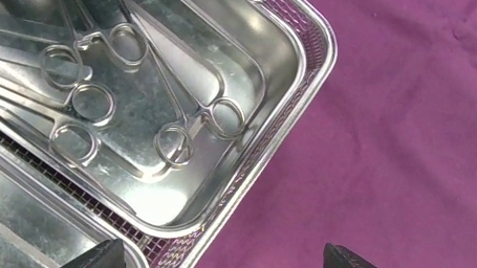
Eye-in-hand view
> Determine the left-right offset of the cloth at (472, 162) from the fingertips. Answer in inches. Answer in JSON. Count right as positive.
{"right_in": 8.4}
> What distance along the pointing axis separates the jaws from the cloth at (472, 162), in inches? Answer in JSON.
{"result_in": 7.5}
